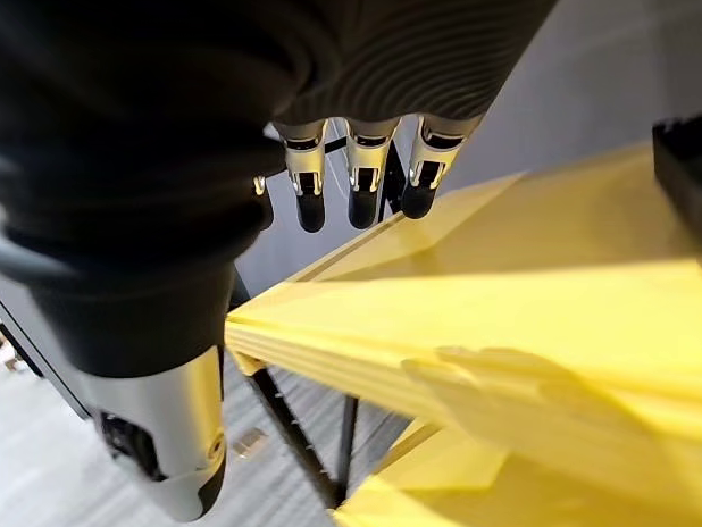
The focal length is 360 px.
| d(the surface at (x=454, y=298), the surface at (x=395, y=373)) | 6 centimeters |
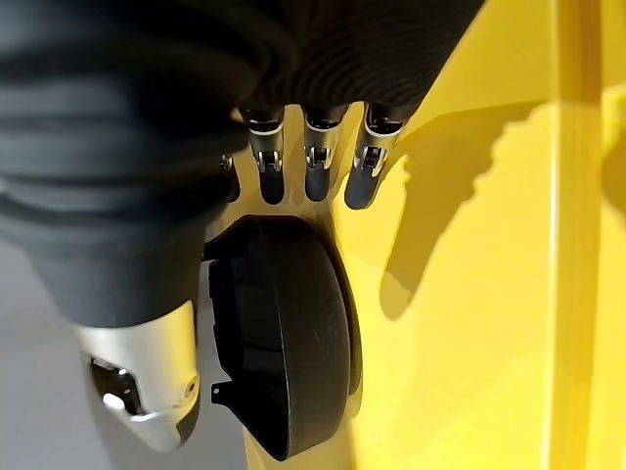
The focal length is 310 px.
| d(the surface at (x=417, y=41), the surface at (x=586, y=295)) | 9 centimeters |
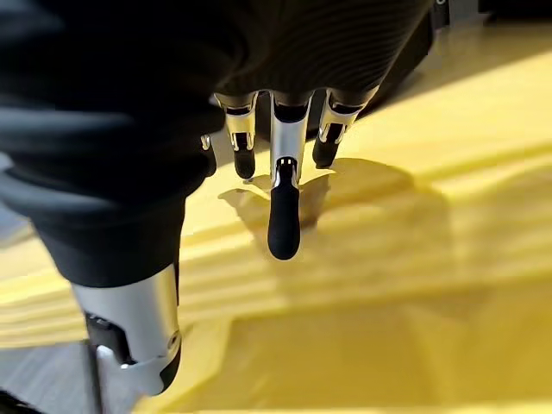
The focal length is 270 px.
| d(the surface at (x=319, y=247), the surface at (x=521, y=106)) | 12 centimeters |
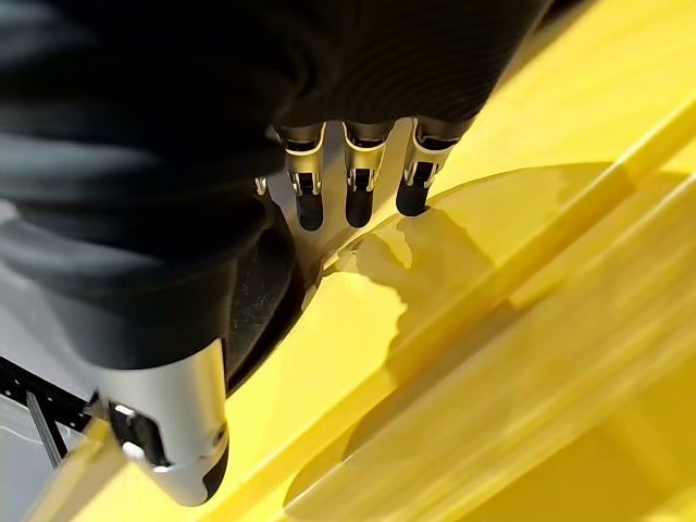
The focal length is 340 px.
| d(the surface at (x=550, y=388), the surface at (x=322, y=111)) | 10 centimeters |
